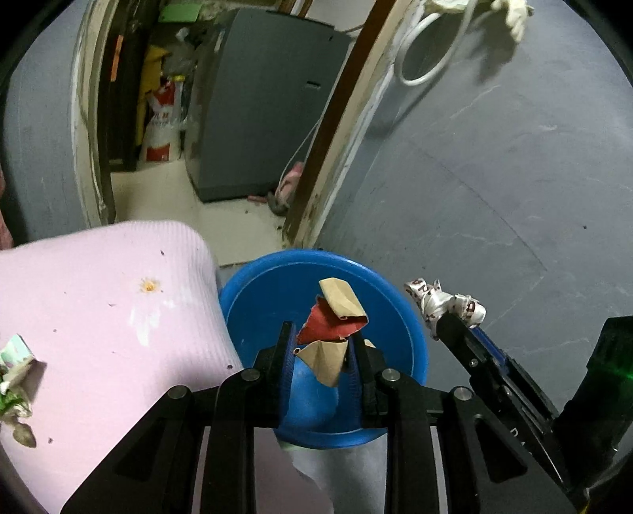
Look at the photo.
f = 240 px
(1) the surface at (x=136, y=261) further from lens than the blue bucket near (x=412, y=336)
Write 1 for yes and 0 for no.
Solution: 0
(2) Give the 3D distance separating the blue bucket near (x=412, y=336) and the surface at (x=222, y=115).
Solution: 89.8 centimeters.
(3) How much distance separates the camera from the surface at (x=404, y=320)?
Solution: 32.4 centimeters.
(4) Tell me by how much the surface at (x=262, y=83) is farther from the camera than the surface at (x=454, y=282).
Solution: 11.4 centimeters.
(5) How far away from the viewer does the surface at (x=135, y=349) sit?
Solution: 10.8 centimeters.
(6) In this image, is the surface at (x=222, y=115) over 100 centimeters away from the camera? Write 1 for yes and 0 for no.
Solution: 0
(7) So how far away from us is the surface at (x=416, y=362) in this picture?
Solution: 27.4 centimeters.
(8) Judging from the image, how far is the surface at (x=135, y=349) from the surface at (x=404, y=320)?
Solution: 31.8 centimeters.
